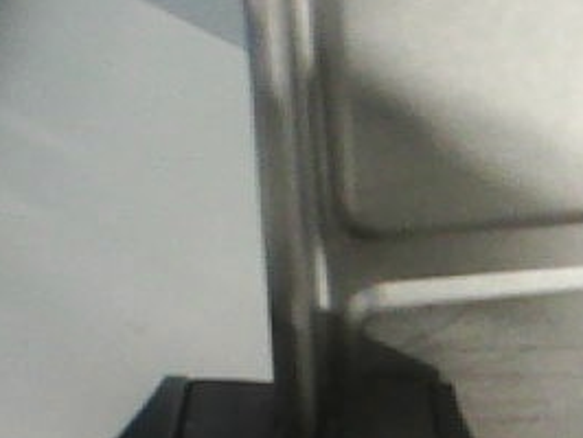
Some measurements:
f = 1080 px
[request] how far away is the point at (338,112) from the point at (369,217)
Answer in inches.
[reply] 0.4in
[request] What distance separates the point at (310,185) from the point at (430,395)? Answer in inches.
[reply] 0.9in
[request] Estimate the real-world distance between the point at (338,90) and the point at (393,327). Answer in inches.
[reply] 1.0in
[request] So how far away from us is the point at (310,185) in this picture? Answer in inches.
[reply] 4.2in
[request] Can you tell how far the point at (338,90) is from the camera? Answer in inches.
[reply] 4.2in
